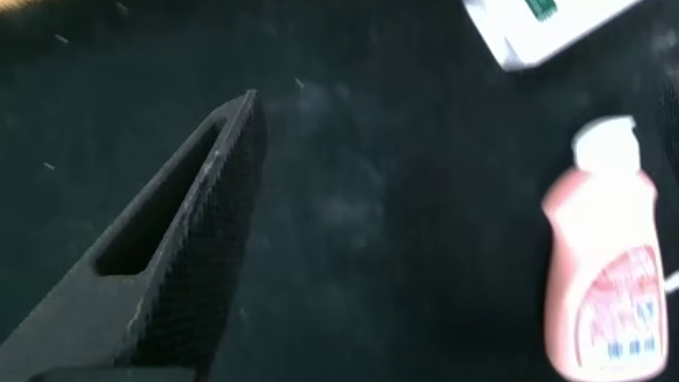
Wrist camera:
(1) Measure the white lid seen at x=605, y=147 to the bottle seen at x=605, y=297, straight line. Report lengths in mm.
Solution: The distance is about 65 millimeters.
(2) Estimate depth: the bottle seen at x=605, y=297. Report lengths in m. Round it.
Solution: 0.23 meters, roughly.
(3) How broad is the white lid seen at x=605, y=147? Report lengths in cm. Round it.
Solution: It measures about 3 centimeters.
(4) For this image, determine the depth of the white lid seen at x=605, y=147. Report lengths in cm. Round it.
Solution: About 24 centimeters from the camera.
